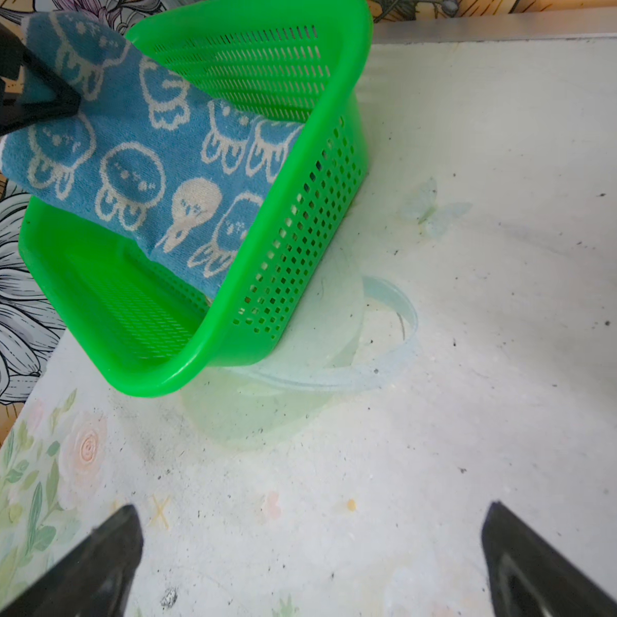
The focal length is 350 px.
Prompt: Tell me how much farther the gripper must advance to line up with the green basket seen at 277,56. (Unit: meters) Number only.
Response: 0.266

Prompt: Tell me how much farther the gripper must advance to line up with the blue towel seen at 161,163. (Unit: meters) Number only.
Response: 0.246

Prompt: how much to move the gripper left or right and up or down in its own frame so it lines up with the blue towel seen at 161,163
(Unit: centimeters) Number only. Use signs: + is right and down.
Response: [-11.8, -7.1]

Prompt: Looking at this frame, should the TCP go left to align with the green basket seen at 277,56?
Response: Yes.

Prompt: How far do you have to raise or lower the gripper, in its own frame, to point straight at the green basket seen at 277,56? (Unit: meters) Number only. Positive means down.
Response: -0.142

